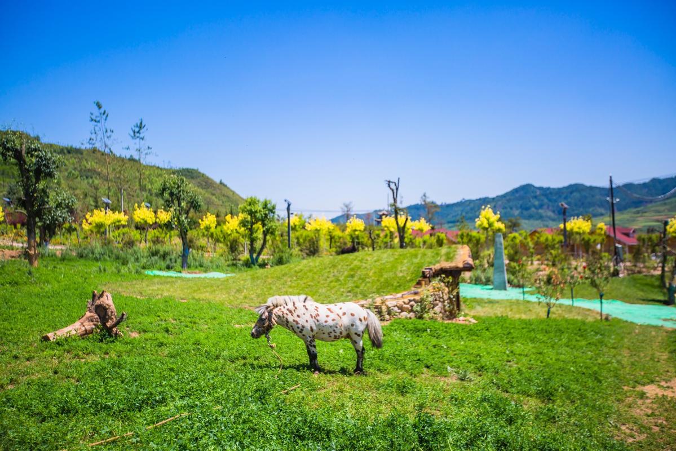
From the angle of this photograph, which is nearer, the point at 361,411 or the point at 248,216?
the point at 361,411

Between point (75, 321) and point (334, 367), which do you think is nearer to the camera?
point (334, 367)

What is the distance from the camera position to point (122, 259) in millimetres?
22141

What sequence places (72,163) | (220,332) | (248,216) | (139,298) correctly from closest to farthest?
(220,332) < (139,298) < (248,216) < (72,163)

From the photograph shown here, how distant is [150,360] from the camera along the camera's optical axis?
25.3 ft

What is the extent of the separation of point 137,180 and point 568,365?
60693mm

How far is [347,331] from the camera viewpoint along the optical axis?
7.11 m

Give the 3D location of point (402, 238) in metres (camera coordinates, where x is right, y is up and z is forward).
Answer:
(4.87, -1.00, 31.22)

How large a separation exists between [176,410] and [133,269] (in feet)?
53.7

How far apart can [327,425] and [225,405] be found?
4.78 ft

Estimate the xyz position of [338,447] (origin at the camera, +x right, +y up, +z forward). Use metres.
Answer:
(0.01, -2.69, 5.02)

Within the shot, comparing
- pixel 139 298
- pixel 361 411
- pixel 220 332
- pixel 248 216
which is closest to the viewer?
pixel 361 411

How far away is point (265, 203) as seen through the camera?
2697 centimetres

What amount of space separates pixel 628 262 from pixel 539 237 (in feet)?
27.5

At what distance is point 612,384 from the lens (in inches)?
347

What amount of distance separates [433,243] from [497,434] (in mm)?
28973

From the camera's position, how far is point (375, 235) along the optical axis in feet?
122

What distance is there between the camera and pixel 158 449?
4.65m

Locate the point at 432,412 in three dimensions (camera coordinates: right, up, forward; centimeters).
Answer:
(144, -284, 630)

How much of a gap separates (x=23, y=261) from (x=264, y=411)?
55.1ft

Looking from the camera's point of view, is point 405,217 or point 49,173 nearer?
point 49,173

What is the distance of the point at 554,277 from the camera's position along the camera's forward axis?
1577 cm

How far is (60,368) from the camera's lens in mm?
7250
